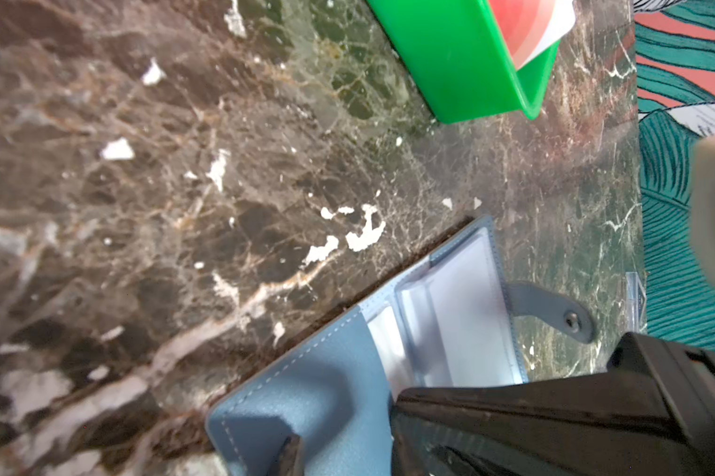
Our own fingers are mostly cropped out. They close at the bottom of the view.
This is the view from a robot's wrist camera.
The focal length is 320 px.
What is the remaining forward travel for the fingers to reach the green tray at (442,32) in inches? 2.8 inches
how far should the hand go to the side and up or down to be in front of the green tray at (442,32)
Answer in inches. 1.4 inches to the right, then 4.3 inches up
